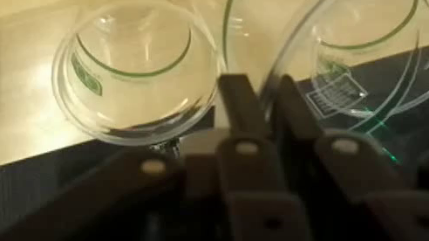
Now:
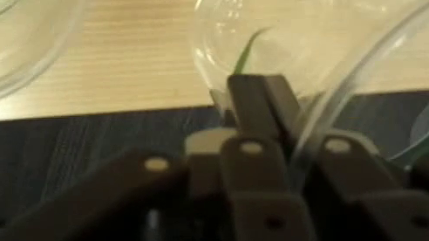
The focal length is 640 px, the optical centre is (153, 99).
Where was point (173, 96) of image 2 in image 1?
hidden
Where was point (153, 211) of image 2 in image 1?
on the gripper
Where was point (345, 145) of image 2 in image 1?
on the gripper
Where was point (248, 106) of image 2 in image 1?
on the gripper
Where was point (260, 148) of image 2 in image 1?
on the gripper
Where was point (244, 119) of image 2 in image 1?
on the gripper
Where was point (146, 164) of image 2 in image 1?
on the gripper
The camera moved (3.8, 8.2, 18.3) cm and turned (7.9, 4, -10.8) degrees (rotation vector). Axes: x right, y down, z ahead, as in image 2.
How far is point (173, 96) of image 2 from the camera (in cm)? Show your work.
Same point in image 1: hidden, so can't triangulate
Depth ≈ 32.4 cm
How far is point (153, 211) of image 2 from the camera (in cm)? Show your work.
Same point in image 1: it moves with the camera, so can't triangulate
Depth ≈ 11.3 cm
